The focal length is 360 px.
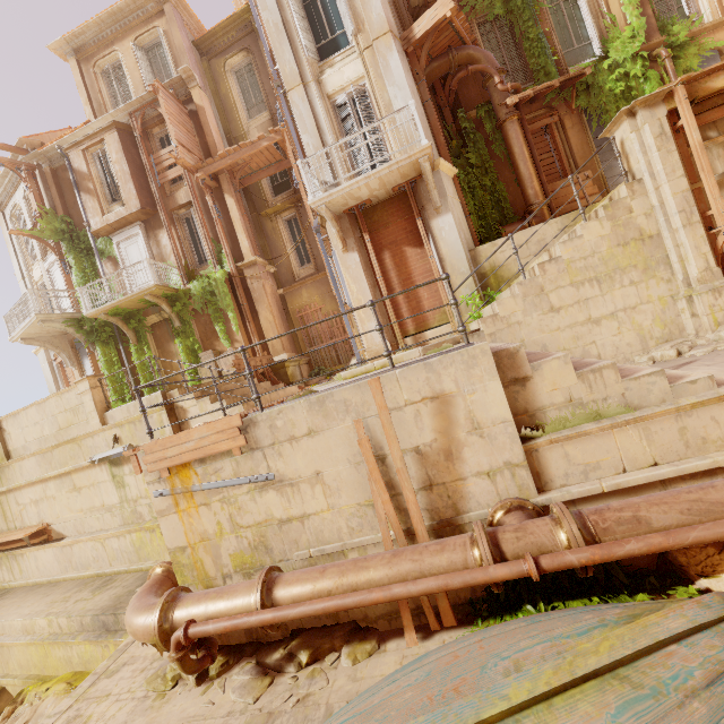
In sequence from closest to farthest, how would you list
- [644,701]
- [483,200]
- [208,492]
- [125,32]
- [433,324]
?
1. [644,701]
2. [208,492]
3. [433,324]
4. [483,200]
5. [125,32]

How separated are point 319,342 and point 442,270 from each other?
26.2 feet

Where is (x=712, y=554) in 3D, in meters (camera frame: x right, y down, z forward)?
(3.75, 2.07, 3.88)

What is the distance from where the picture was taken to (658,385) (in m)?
4.35

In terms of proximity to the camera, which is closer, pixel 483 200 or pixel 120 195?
pixel 483 200

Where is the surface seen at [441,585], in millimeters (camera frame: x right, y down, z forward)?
(830, 2327, 3770)

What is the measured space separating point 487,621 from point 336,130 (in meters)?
12.0

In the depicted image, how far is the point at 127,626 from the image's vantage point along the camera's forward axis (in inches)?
199

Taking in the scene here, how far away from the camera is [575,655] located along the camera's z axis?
263 centimetres

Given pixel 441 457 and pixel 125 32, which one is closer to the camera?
pixel 441 457

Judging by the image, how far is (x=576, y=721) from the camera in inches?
95.0

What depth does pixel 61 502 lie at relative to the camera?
37.9 ft

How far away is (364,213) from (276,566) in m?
9.18

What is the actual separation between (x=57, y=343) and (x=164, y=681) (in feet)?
60.3

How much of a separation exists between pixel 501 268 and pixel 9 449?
17.0 m

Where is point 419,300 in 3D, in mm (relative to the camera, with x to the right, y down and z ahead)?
(1632, -1762, 10344)

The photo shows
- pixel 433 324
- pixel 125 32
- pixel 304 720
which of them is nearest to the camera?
pixel 304 720

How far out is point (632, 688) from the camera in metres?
2.44

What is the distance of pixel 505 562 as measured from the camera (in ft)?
12.2

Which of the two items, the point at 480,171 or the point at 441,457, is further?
the point at 480,171

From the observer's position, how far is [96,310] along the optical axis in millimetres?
14773

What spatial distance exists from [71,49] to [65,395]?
53.8 feet

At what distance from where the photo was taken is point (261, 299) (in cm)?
1511
